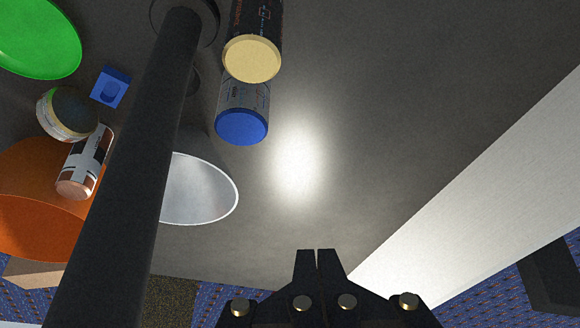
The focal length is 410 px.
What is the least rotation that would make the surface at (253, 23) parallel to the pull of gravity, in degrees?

0 deg

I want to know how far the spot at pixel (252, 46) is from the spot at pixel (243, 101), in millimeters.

111 millimetres

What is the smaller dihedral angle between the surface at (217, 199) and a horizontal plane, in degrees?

64 deg

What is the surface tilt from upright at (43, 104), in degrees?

24 deg

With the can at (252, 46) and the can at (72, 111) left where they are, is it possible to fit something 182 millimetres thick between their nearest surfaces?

Yes

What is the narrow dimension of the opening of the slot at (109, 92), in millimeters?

21 millimetres

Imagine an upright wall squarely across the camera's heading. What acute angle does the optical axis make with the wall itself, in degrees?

51 deg

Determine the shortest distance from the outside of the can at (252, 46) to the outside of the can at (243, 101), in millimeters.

54 millimetres

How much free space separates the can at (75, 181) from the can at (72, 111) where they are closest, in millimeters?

11 millimetres

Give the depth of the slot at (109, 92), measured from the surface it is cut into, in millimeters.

14 millimetres

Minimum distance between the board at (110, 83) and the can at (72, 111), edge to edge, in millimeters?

12 millimetres

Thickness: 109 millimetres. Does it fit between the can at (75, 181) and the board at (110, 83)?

No

